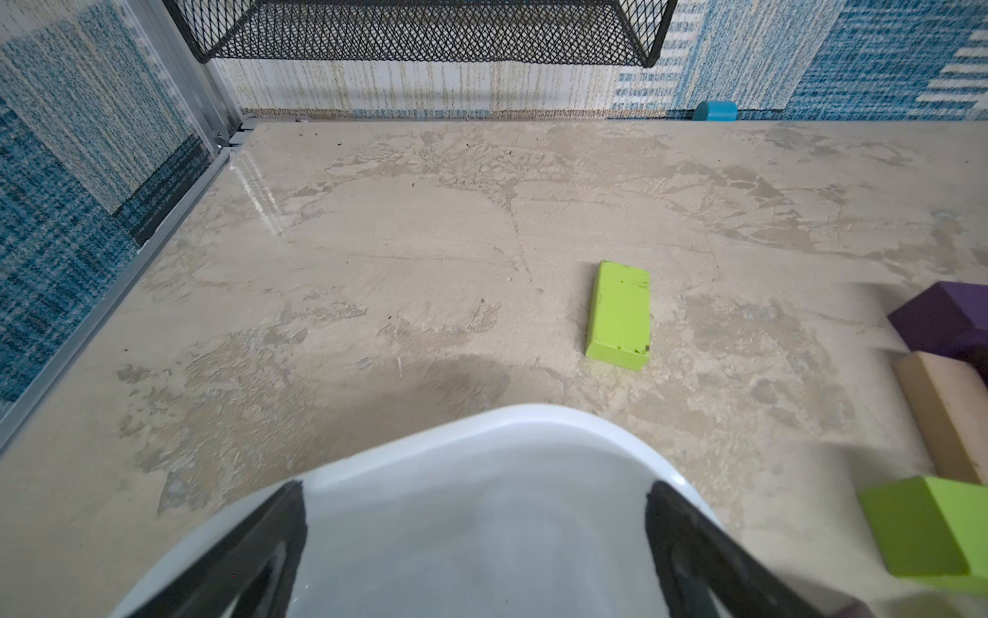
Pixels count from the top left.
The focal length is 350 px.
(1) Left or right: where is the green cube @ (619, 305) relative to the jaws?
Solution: Right for the green cube @ (619, 305).
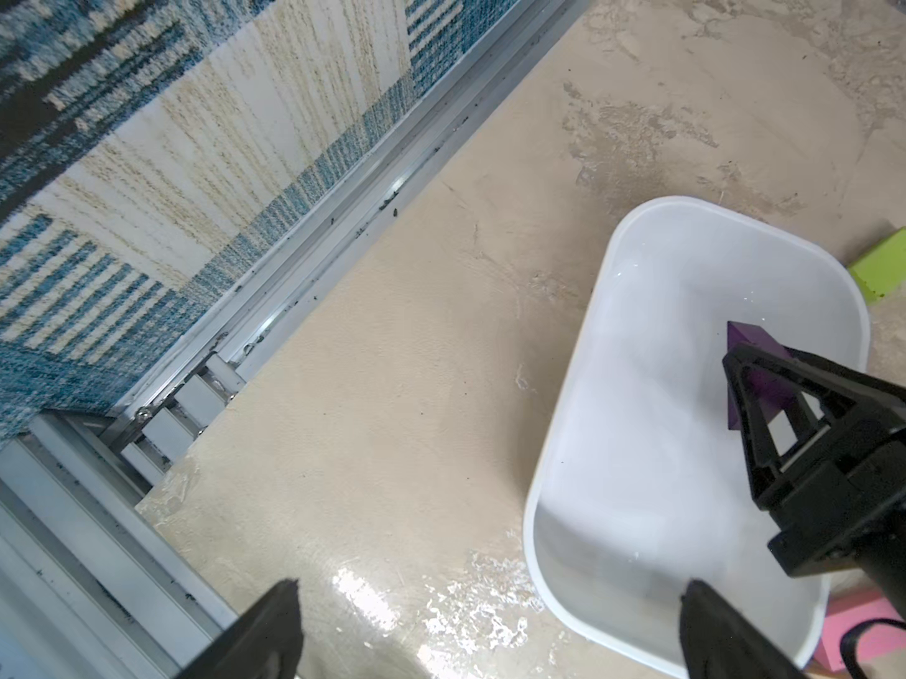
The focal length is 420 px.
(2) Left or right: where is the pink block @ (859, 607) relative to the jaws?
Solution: Right for the pink block @ (859, 607).
